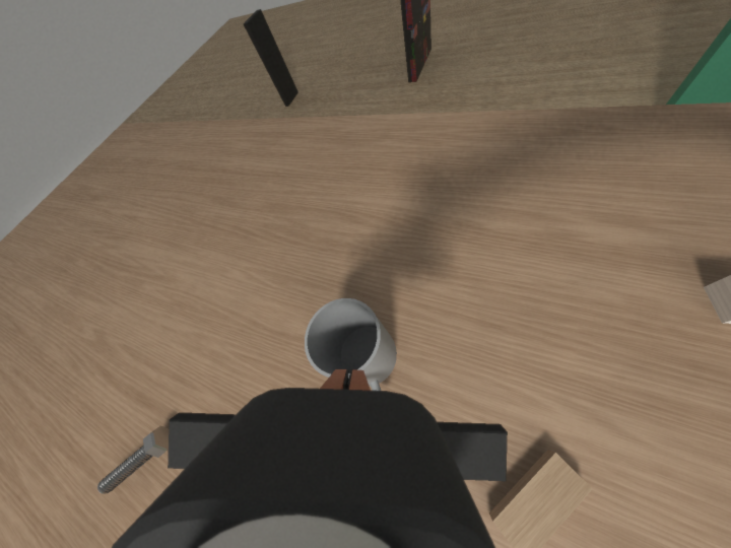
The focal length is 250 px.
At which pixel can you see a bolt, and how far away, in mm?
(136, 460), 321 mm

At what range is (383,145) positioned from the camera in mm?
510

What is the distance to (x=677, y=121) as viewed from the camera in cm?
36.7

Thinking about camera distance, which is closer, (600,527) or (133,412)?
(600,527)

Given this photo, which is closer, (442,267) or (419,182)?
(442,267)

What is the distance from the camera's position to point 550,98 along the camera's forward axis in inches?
62.32

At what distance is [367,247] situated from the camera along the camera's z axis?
16.04 inches

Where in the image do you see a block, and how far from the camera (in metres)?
[539, 502], 0.217 metres

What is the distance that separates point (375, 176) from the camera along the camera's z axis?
47.6 centimetres

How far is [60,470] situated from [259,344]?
0.339 m

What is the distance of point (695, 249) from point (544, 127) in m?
0.269

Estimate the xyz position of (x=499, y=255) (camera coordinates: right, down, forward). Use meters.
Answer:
(0.183, -0.026, 0.345)

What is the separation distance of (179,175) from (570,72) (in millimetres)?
2323

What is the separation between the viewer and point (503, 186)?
39.3 centimetres

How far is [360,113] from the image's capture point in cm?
204.4

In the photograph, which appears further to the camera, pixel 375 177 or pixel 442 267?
pixel 375 177

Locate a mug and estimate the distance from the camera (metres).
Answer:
(349, 341), 0.340 metres

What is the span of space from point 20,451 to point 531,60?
9.396 feet

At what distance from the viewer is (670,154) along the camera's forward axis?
1.138ft

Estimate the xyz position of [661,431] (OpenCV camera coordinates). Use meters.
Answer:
(0.271, 0.144, 0.231)
